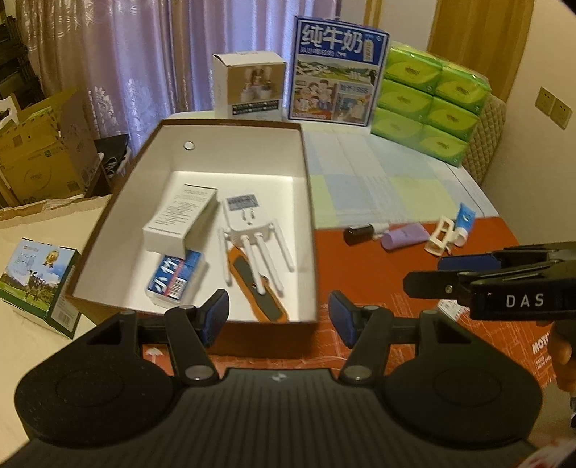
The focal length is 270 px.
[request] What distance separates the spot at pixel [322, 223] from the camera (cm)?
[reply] It's 44.8 cm away.
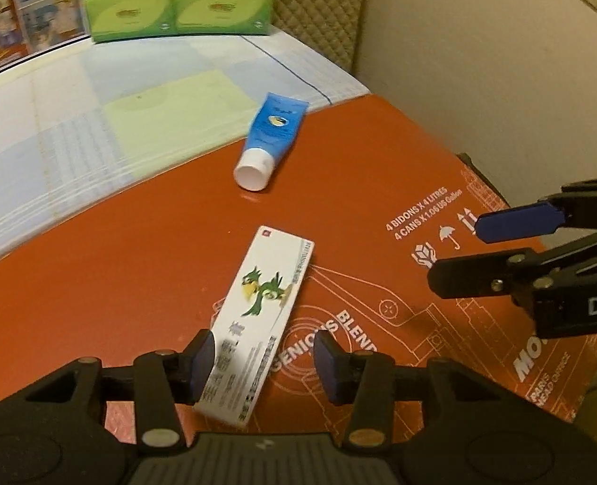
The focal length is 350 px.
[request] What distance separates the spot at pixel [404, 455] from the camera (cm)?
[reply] It's 5.4 cm away.
